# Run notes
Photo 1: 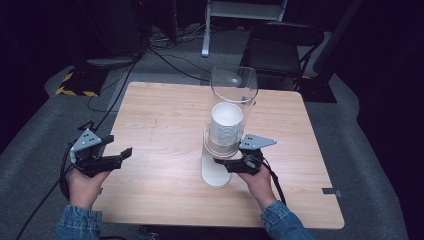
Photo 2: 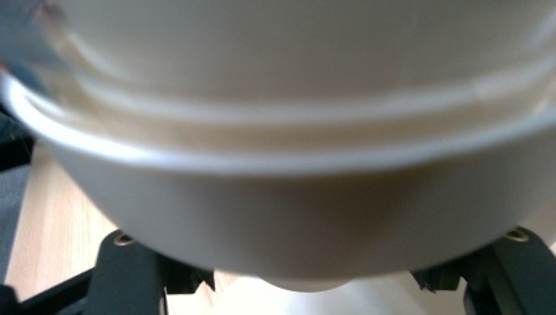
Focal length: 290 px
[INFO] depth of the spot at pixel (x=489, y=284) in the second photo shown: 64 mm
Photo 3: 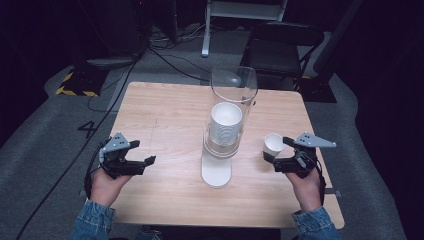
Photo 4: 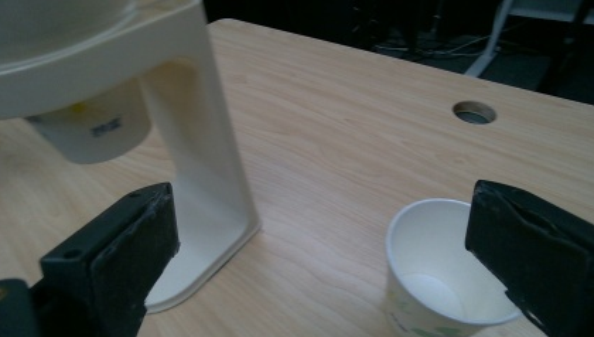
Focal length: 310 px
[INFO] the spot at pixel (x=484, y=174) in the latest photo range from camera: 304 mm
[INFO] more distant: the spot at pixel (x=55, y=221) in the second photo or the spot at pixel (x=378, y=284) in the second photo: The spot at pixel (x=55, y=221) in the second photo
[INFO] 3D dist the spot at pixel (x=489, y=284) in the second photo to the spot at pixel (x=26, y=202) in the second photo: 374 mm
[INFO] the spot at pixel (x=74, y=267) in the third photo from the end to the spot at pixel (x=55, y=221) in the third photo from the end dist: 66 mm
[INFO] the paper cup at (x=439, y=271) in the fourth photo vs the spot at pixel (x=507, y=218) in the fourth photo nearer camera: The spot at pixel (x=507, y=218) in the fourth photo
